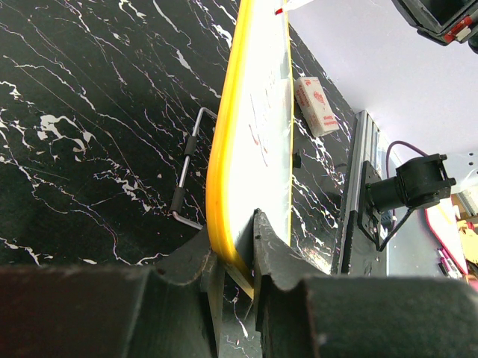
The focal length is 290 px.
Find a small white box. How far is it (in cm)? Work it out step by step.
Position in the image: (311, 97)
Edges: (302, 76), (327, 134)
Apparent size = √((327 - 302)² + (134 - 76)²) = 63 px
Actual size ≈ 11.9 cm
Distance from the camera = focal length × actual size / apparent size = 290 × 11.9 / 63 = 54.8 cm
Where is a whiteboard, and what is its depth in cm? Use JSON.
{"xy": [249, 171], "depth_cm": 12.8}
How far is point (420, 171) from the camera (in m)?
0.505
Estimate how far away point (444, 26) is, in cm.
22.3
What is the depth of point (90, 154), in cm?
24.7
